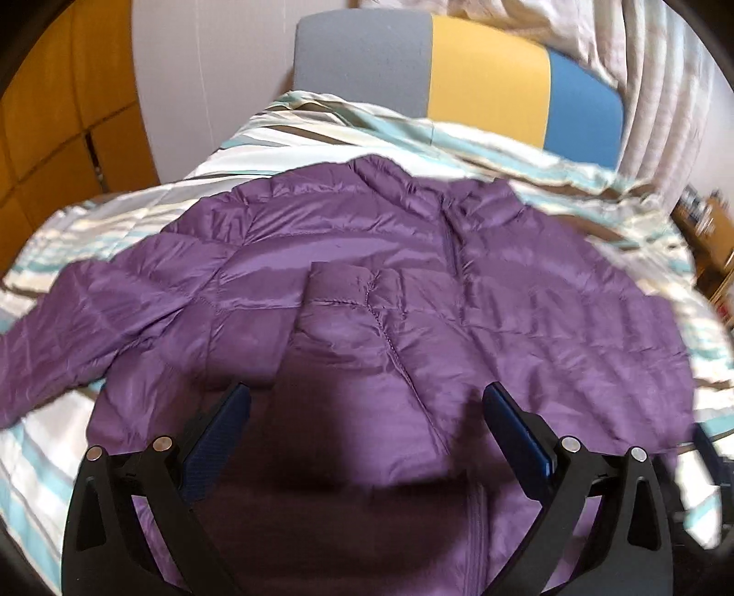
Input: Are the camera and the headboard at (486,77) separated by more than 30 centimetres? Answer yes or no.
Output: yes
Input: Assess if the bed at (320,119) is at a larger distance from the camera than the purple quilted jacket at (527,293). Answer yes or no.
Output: yes
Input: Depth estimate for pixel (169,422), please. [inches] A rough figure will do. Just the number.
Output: 4
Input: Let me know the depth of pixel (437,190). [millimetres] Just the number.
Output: 262
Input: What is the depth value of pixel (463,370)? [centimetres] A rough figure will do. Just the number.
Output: 14
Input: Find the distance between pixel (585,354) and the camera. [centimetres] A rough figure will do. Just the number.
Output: 16
